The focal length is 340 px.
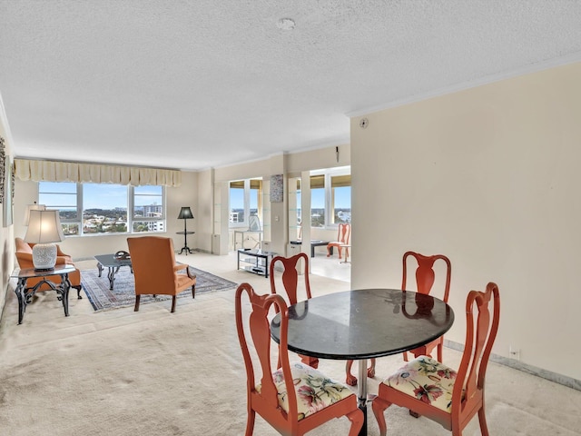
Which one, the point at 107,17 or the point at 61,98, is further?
the point at 61,98

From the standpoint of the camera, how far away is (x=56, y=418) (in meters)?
2.04

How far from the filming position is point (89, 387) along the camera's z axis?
239cm

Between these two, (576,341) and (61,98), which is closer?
(576,341)

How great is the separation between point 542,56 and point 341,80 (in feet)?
4.70

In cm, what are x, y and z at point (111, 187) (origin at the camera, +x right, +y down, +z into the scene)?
(-439, -74, 827)

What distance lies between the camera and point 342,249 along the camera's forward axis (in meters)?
8.46

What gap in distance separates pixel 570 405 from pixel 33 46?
14.0 feet

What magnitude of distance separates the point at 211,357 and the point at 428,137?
2794mm

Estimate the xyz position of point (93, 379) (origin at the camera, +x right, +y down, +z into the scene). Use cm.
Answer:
(-146, 120, 251)

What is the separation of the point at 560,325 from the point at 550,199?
926 mm

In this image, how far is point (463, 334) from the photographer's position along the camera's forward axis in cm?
304

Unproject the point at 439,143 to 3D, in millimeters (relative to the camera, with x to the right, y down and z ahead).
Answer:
(1377, -682, 3113)

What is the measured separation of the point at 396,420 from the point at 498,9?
2415 millimetres

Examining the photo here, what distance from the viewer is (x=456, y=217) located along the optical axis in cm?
302

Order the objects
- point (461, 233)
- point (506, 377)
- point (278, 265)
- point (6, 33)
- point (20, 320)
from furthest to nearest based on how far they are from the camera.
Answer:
point (278, 265) → point (20, 320) → point (461, 233) → point (506, 377) → point (6, 33)

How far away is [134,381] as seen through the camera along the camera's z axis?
2479 millimetres

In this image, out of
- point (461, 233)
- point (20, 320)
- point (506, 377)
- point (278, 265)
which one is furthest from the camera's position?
point (278, 265)

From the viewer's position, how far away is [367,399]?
2029 millimetres

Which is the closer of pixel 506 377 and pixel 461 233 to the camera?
pixel 506 377

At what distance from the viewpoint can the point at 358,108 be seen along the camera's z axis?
12.0 feet

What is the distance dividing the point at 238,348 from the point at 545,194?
2.79 meters

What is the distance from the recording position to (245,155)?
6.96 metres
